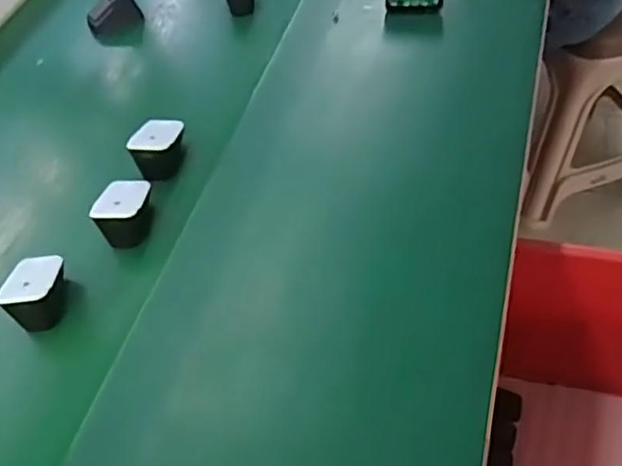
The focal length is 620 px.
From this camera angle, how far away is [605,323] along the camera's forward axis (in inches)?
32.50

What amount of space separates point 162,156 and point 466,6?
0.438 meters

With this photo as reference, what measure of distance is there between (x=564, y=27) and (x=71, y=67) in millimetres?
892

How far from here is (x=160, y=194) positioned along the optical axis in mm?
630

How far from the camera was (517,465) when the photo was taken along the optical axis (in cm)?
90.3

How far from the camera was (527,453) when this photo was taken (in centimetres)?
90.9

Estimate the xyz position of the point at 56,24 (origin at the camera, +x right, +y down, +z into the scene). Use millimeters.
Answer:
(-342, -275, 845)

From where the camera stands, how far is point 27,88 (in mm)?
770

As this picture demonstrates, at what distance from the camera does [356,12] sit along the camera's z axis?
80.4 centimetres

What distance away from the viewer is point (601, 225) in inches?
63.65

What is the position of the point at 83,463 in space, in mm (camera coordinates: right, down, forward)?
(-180, 182, 463)

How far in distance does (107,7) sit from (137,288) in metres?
0.432

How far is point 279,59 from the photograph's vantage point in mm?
756

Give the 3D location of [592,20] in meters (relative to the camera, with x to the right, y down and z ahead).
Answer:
(0.510, -0.380, 1.211)

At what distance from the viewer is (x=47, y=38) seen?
82.4cm
